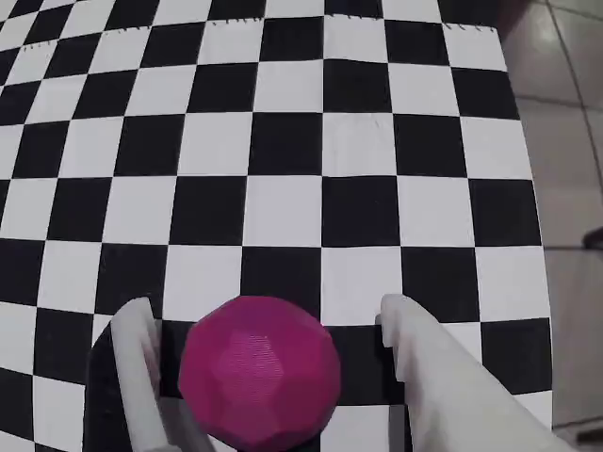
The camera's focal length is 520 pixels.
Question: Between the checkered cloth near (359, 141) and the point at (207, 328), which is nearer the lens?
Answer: the point at (207, 328)

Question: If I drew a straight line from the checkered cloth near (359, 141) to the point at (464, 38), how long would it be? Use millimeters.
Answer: ~57 millimeters

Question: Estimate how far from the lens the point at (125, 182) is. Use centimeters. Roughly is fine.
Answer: ~13 centimeters

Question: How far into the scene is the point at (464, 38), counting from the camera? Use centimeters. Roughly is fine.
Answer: ~16 centimeters

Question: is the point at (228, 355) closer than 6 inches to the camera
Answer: yes

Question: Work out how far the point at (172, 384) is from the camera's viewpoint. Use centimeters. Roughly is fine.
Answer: ~12 centimeters

